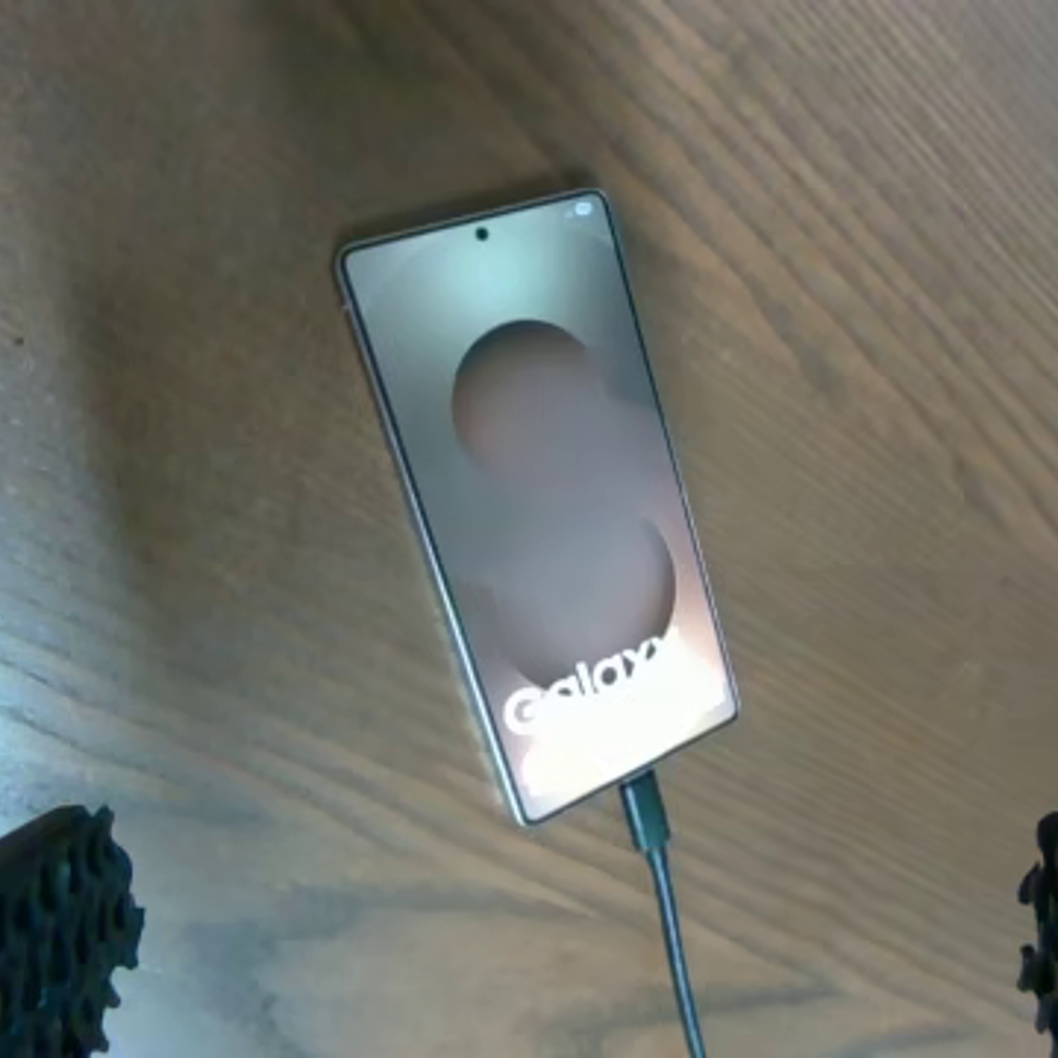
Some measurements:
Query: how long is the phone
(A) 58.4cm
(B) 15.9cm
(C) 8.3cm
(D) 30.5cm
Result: (B) 15.9cm
